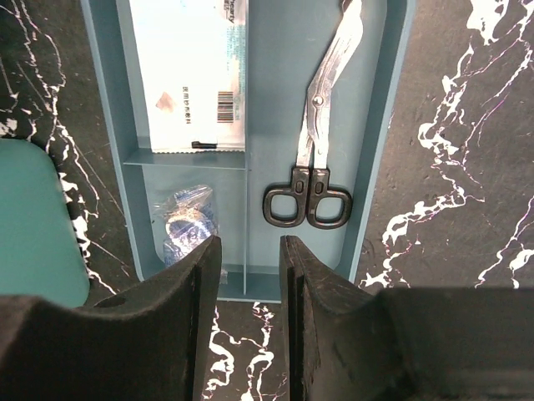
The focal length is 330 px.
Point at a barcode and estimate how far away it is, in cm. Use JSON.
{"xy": [225, 98], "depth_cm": 19.4}
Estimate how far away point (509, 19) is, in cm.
17.5
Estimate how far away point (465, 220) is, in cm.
23.9
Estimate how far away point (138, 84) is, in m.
0.196
